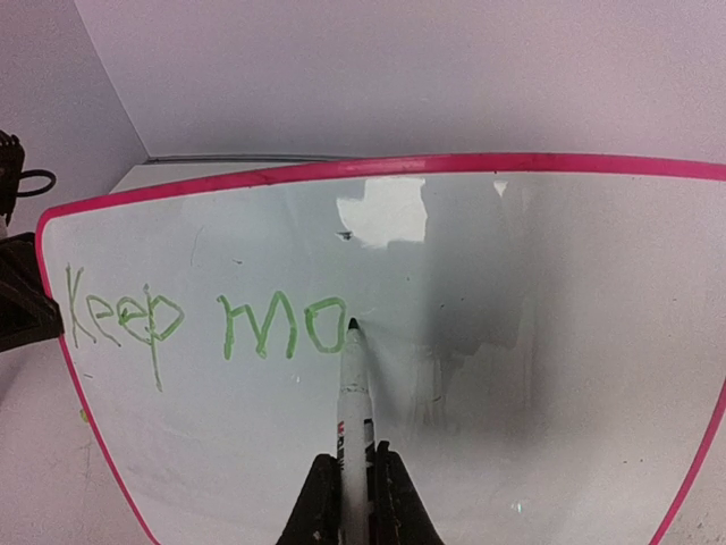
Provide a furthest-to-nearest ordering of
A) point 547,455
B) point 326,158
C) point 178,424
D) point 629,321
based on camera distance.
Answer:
point 326,158, point 178,424, point 547,455, point 629,321

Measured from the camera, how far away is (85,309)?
0.559 feet

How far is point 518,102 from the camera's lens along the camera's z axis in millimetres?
446

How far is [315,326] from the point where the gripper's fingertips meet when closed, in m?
0.065

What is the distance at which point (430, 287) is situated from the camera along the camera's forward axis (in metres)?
0.137

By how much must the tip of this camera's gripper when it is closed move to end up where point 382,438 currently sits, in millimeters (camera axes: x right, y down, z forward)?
(10, 20, 64)

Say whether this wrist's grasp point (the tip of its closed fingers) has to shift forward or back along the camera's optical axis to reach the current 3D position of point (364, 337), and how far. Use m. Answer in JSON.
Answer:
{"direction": "forward", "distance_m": 0.053}

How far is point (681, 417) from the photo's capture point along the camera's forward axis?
0.422 feet

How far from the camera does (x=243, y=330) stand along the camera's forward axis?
155mm

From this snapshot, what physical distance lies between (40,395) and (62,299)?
1.212ft

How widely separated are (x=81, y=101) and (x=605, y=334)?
0.871 meters

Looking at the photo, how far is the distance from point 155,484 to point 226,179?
194 millimetres

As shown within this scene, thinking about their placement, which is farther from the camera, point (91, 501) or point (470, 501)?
point (91, 501)

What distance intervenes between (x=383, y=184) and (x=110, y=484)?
0.399 m

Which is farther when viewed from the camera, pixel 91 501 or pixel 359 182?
pixel 91 501

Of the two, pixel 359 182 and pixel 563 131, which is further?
pixel 563 131

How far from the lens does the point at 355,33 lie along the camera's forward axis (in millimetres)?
448

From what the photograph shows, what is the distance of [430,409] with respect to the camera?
151 millimetres

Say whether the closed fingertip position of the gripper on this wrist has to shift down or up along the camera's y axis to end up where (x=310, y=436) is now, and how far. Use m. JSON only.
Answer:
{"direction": "down", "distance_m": 0.022}

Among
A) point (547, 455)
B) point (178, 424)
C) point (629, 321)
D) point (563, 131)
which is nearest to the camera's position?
point (629, 321)

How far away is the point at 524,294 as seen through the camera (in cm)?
13.2

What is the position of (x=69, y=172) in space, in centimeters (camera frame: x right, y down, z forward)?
(-56.2, -20.0, 61.3)

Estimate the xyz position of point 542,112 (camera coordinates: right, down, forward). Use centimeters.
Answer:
(24.7, -21.0, 44.2)

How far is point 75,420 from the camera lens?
35.8 centimetres

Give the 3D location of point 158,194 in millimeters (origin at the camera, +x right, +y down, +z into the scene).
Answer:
(-81, -32, 145)

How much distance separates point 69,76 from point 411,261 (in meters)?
0.801
